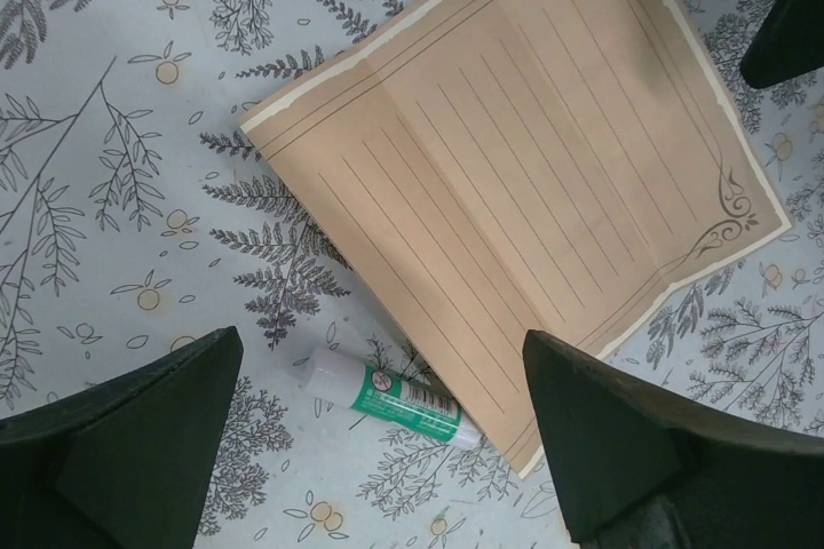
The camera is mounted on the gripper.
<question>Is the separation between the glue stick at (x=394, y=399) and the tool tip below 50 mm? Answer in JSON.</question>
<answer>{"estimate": false}</answer>
